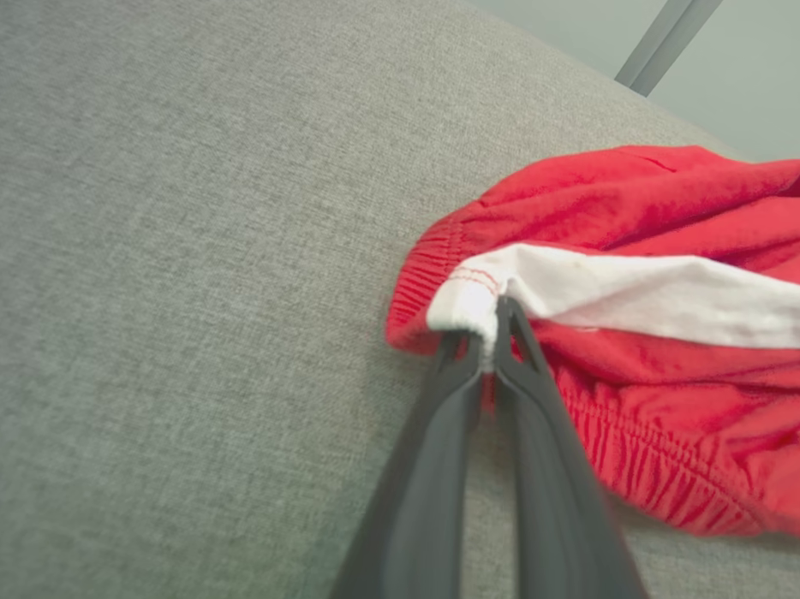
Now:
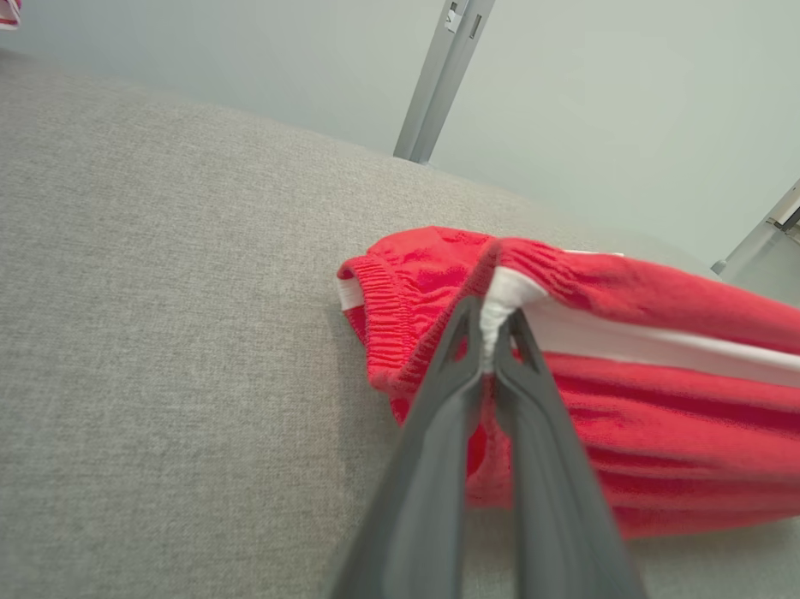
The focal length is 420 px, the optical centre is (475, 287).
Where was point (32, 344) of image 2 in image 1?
[375, 212]
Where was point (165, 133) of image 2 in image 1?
[455, 26]
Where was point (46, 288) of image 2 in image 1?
[382, 158]
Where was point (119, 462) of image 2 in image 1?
hidden
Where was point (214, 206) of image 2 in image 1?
[509, 109]
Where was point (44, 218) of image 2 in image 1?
[371, 87]
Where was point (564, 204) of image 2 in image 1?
hidden
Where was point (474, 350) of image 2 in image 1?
on the gripper
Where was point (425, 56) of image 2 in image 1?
out of view
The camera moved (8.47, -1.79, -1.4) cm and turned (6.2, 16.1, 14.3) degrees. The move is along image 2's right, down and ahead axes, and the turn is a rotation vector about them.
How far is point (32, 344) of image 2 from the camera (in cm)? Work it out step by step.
In image 1: (375, 212)
Lens distortion: too large to triangulate
Depth by eye ≈ 14.4 cm
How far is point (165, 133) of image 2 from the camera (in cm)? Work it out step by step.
In image 1: (455, 26)
Lens distortion: too large to triangulate
Depth by eye ≈ 27.5 cm
